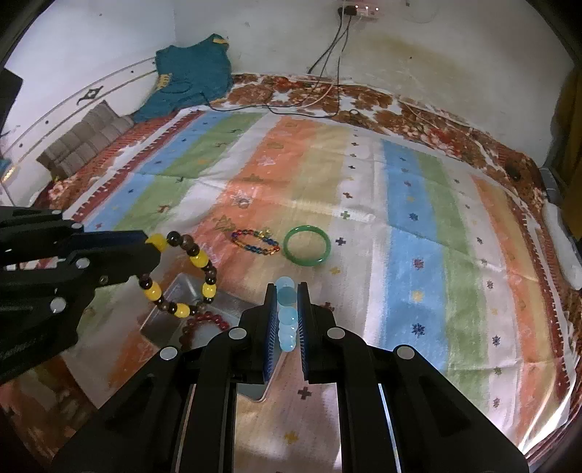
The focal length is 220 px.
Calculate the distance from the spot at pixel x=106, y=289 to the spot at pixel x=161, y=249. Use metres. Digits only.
0.267
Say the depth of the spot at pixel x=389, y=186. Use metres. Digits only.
0.449
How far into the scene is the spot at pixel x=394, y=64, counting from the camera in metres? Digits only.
0.657
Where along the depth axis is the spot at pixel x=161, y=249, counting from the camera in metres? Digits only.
0.114
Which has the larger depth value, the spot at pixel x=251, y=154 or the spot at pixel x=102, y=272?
spot at pixel x=251, y=154
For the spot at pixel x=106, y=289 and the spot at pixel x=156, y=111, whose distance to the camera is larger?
spot at pixel x=156, y=111
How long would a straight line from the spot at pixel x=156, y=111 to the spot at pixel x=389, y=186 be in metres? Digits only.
0.867
